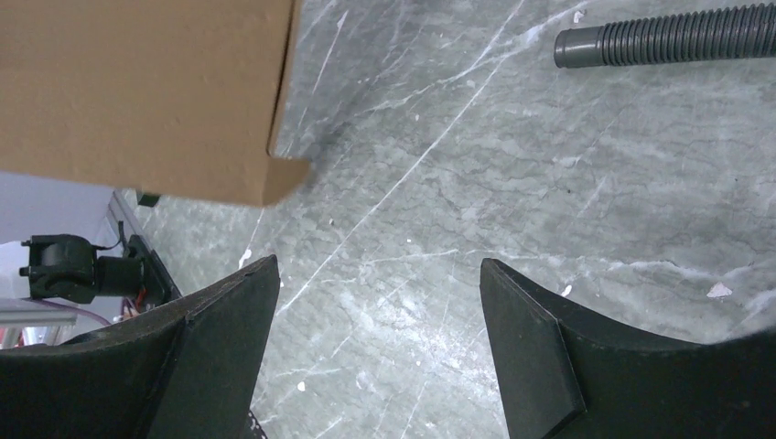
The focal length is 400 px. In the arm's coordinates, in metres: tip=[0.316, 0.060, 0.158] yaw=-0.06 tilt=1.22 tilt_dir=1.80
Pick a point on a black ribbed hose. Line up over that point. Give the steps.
Black ribbed hose: pixel (723, 34)
Spot straight below the gripper: (527, 290)
Offset right in the image: about 0.122 m
Offset up in the image: about 0.126 m
Image right, in the arm's axes = (cos(yaw), sin(yaw)) = (cos(-0.06), sin(-0.06)) = (0.998, -0.060)
Image up, in the arm's axes = (-sin(yaw), cos(yaw)) = (0.060, 0.998)
Move = offset right * image right + offset up * image up = 0.122 * (0.998, -0.060) + 0.126 * (0.060, 0.998) = (0.129, 0.118) m
New position = tip + move = (0.316, 0.060) + (0.129, 0.118) = (0.445, 0.178) m
Distance to move = sqrt(0.129^2 + 0.118^2) = 0.175 m
Lined up before moving (within 0.02 m)? 0.175 >= 0.02, so no
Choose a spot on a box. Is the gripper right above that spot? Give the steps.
Box: pixel (144, 81)
Spot straight below the gripper: (527, 290)
Offset right in the image: about -0.229 m
Offset up in the image: about 0.162 m
Image right, in the arm's axes = (cos(yaw), sin(yaw)) = (cos(-0.06), sin(-0.06)) = (0.998, -0.060)
Image up, in the arm's axes = (-sin(yaw), cos(yaw)) = (0.060, 0.998)
Move = offset right * image right + offset up * image up = -0.229 * (0.998, -0.060) + 0.162 * (0.060, 0.998) = (-0.219, 0.175) m
New position = tip + move = (0.316, 0.060) + (-0.219, 0.175) = (0.097, 0.235) m
Distance to move = sqrt((-0.219)^2 + 0.175^2) = 0.280 m
Lined up (within 0.02 m)? 0.280 >= 0.02, so no
